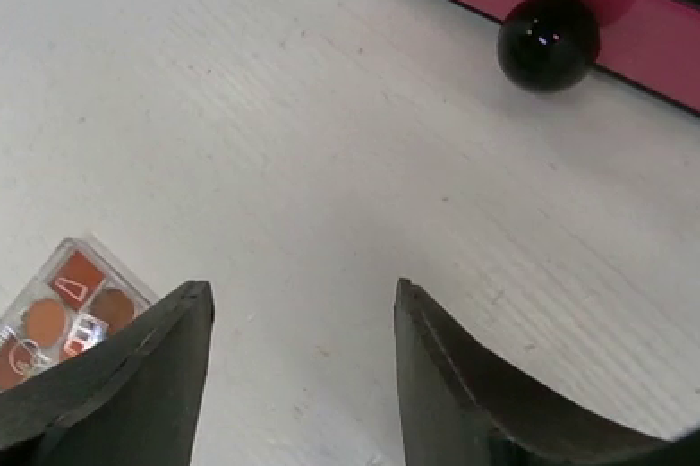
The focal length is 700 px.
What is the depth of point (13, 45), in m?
0.311
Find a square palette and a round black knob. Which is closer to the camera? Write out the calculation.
Square palette: pixel (83, 298), depth ≈ 26.7 cm
Round black knob: pixel (548, 38), depth ≈ 20.4 cm
Compare the depths: 20.4 < 26.7
Closer to the camera: round black knob
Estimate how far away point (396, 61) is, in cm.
26.3
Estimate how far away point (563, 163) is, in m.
0.239
